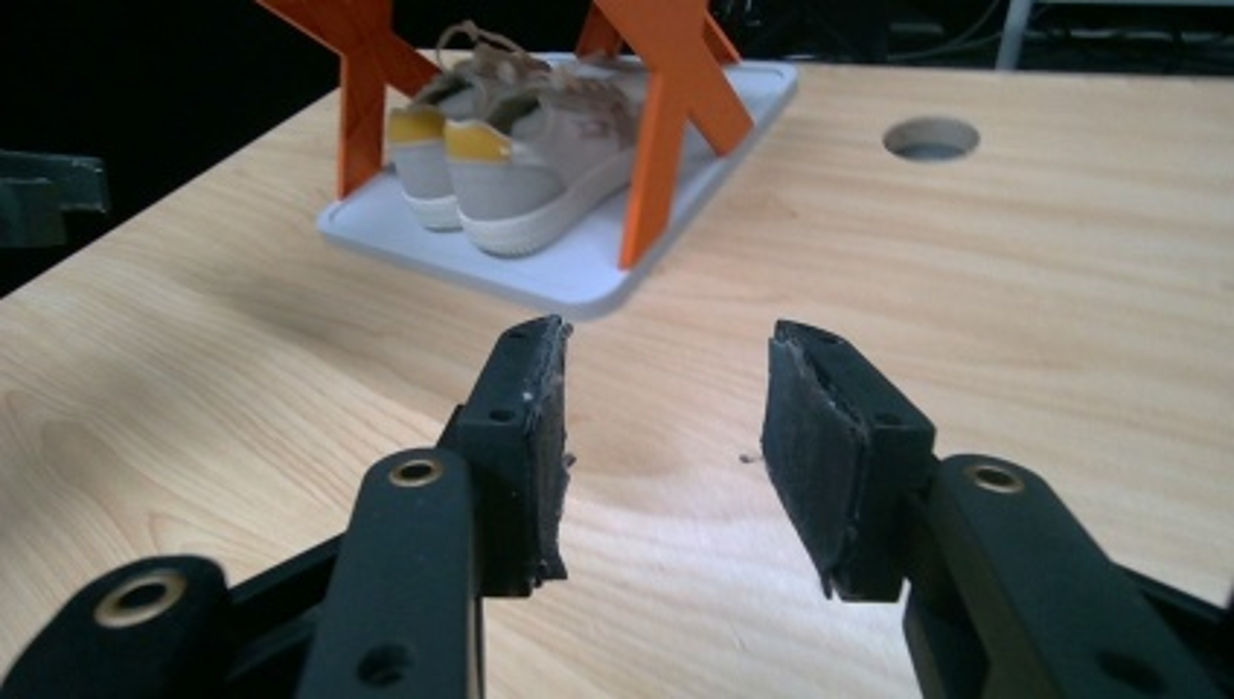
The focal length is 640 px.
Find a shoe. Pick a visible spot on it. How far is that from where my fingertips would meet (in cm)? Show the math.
Where the fingertips would meet: at (666, 386), depth ≈ 11.2 cm
Shoe: at (542, 155), depth ≈ 31.4 cm
Ahead = object depth - fingertip depth = 31.4 - 11.2 = 20.2 cm
Right of the fingertips ≈ -4.5 cm
Down from the fingertips ≈ -10.2 cm
Straight-line distance = √(ahead² + right² + down²) = √(20.2² + (-4.5)² + (-10.2)²) = 23.1 cm
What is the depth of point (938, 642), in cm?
6.8
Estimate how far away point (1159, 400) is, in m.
0.218
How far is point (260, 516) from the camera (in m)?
0.265
